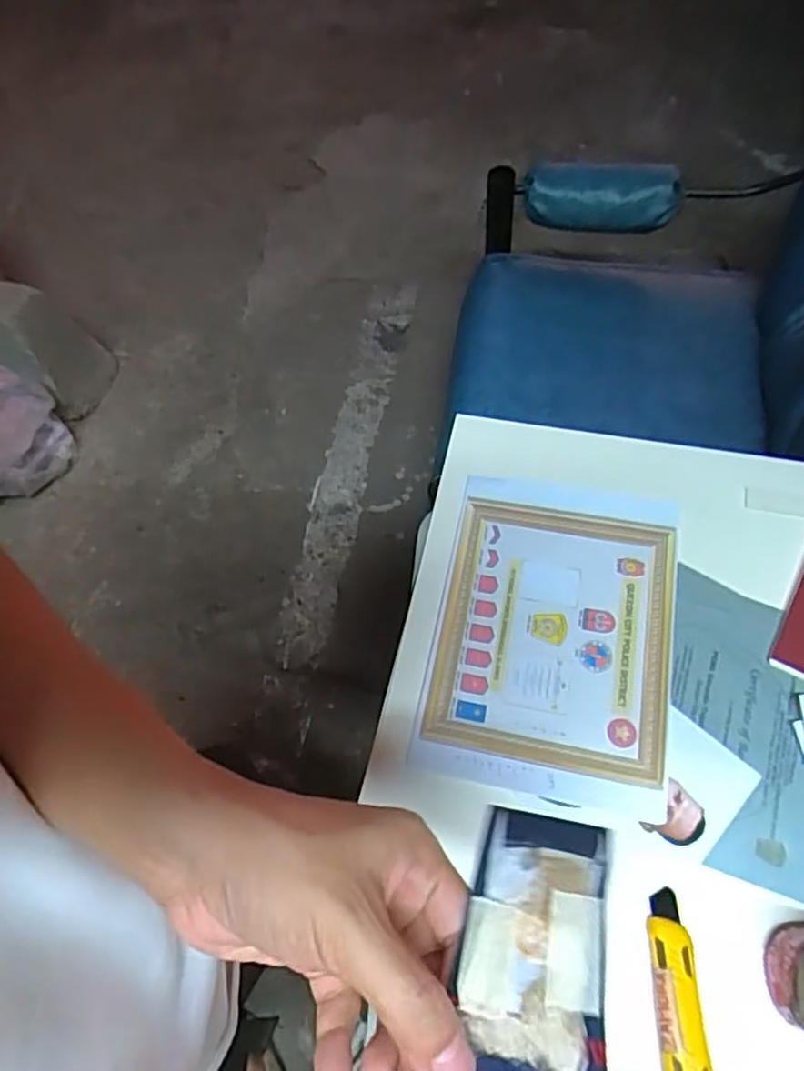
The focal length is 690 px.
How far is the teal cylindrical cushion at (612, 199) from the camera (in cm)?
120.5
